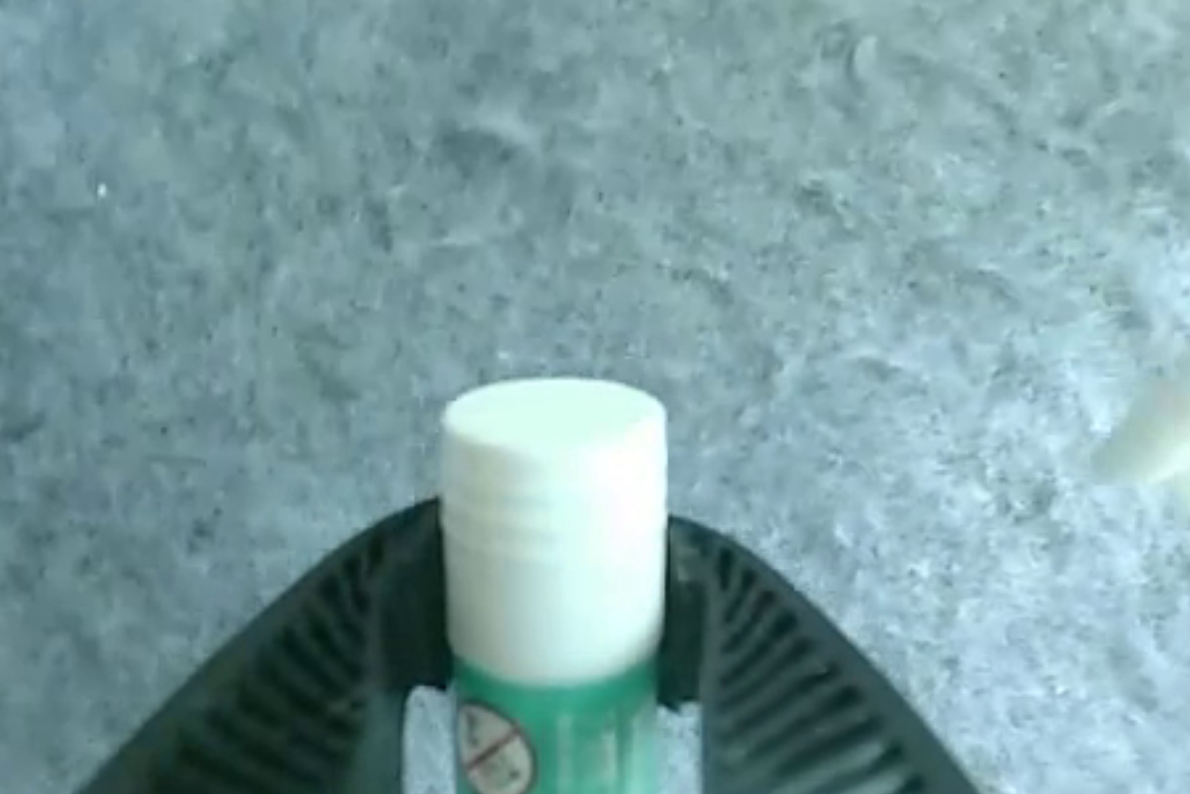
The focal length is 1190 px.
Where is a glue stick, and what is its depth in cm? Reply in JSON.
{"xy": [550, 460], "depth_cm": 10.4}
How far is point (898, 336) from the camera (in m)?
0.185
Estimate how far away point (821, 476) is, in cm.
18.2
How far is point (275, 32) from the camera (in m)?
0.175
